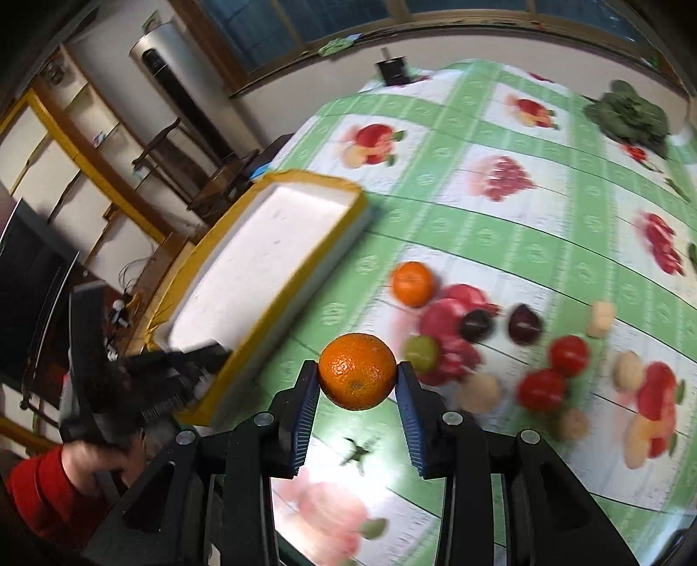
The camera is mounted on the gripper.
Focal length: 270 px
**From the camera, how far is the surface at [460, 231] (centimeters)?**
24 cm

**From where the camera stands, is the surface at [277, 447] or the surface at [438, 339] closer?**
the surface at [277, 447]

**Compare the depth of the surface at [413, 188] and the surface at [451, 254]. Which is farther?**
the surface at [413, 188]

**What's the z-distance of the surface at [316, 257] from the camera (centimeters)?**
24 cm

**Please determine how far apart the surface at [316, 257] and the surface at [413, 188] are. [centimeters]**
15 cm

**Distance of the surface at [451, 254] relative to the surface at [277, 447] (centimeters)?**
21 cm

**So how far away from us is the surface at [542, 155] in this picture (centimeters)?**
25 cm

**Kindly provide the distance between the surface at [438, 339] and the surface at [460, 231]. [centimeters]**
11 cm

